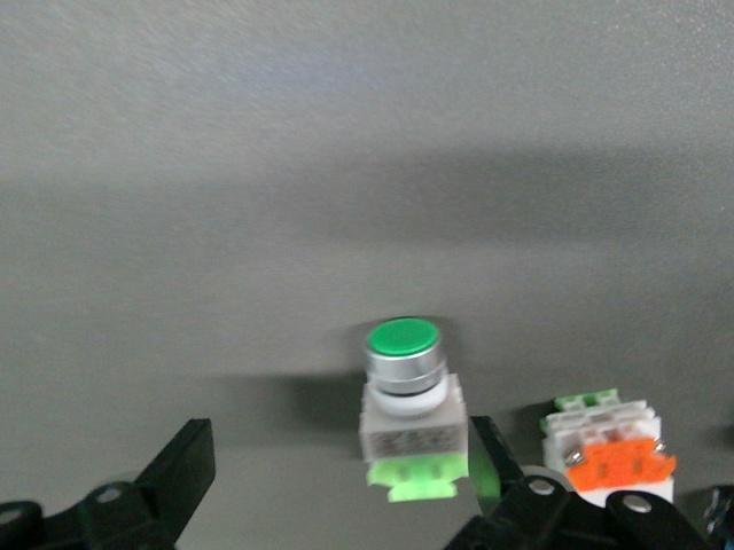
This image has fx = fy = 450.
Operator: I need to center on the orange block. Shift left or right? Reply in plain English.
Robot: To reach the orange block, the hand has to go right.
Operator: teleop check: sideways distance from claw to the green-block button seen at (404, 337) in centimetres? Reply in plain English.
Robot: The left/right gap between the gripper fingers and the green-block button seen at (404, 337) measures 2.2 centimeters right.
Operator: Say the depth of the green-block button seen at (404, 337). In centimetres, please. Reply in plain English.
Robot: From the viewpoint of this photo, the green-block button seen at (404, 337) is 15.5 centimeters away.
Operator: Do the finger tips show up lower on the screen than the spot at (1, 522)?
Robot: No.
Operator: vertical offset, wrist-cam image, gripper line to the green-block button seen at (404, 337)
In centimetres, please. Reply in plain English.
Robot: Relative to where the jaws point in the wrist view, the green-block button seen at (404, 337) is 4.3 centimeters up.
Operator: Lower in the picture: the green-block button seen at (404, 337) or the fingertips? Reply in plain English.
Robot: In the picture, the fingertips appear lower than the green-block button seen at (404, 337).
